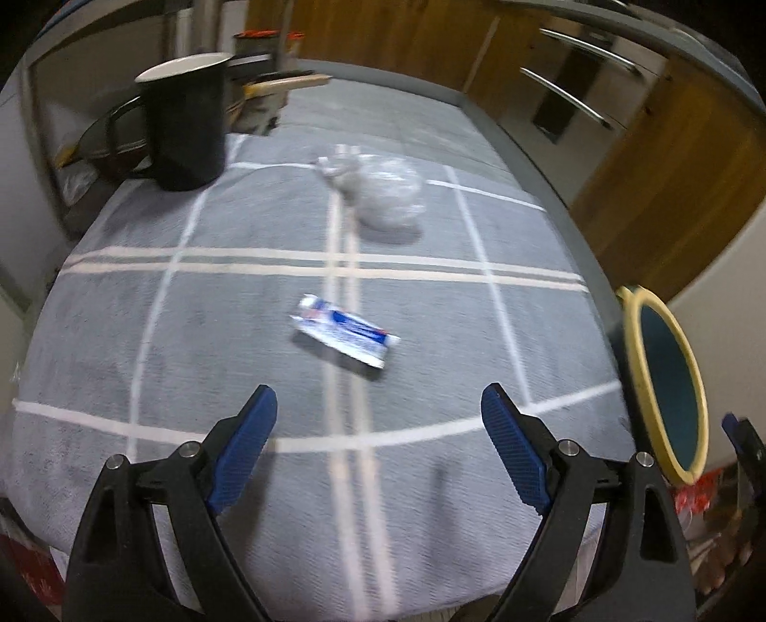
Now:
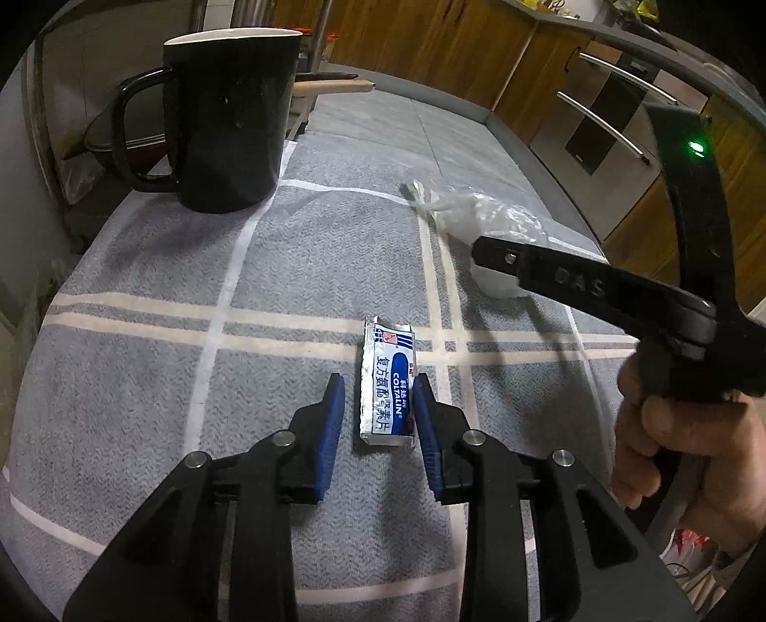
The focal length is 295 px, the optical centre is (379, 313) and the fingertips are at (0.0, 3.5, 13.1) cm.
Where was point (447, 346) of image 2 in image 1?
[337, 264]
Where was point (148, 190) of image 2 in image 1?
[137, 178]
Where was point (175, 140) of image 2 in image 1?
[149, 144]
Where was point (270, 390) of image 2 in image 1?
[205, 292]
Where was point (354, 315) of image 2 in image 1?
[269, 245]
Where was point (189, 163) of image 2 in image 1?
[161, 159]
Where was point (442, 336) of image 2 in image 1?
[334, 258]
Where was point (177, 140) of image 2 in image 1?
[150, 144]
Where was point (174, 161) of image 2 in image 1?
[151, 158]
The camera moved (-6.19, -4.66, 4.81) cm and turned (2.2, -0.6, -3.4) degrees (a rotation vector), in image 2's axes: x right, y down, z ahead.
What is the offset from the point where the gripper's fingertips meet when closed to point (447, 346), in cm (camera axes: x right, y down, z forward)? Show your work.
Same point in image 1: (337, 264)
Lens distortion: small
With the camera's turn undone = (337, 264) rotated by (-2.2, 0.6, 3.4) degrees = (343, 273)
Shift in x = 343 - 447 = -104 px
Pixels from centre = 343 - 379 = -36 px
Depth = (focal length × move right - pixels from centre × move ahead) / shift = (295 × (-6.19) - (-36) × 4.81) / (-104) = (-1826.05 - (-173.16)) / (-104) = -1652.89 / (-104) = 15.9 cm
Right of the camera = (x - centre x) × depth / focal length = (447 - 379) × 15.9 / 295 = 3.7 cm
Down from the camera = (y - centre y) × depth / focal length = (346 - 313) × 15.9 / 295 = 1.8 cm
Offset = (right, down, depth) - fingertips = (3.7, 1.8, 15.9) - (0.0, 3.5, 13.1) = (3.7, -1.7, 2.8) cm
Would closing now pinch that exact spot? no
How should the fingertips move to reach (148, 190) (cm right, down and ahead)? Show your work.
Same point in image 1: (137, 178)
Lens distortion: too large to triangulate
Estimated depth ≈ 12.2 cm
Right of the camera ≈ -13.5 cm
Down from the camera ≈ -7.2 cm
Offset = (right, down, depth) - fingertips = (-13.5, -7.2, 12.2) - (0.0, 3.5, 13.1) = (-13.5, -10.7, -0.9) cm
Would closing now pinch that exact spot? no
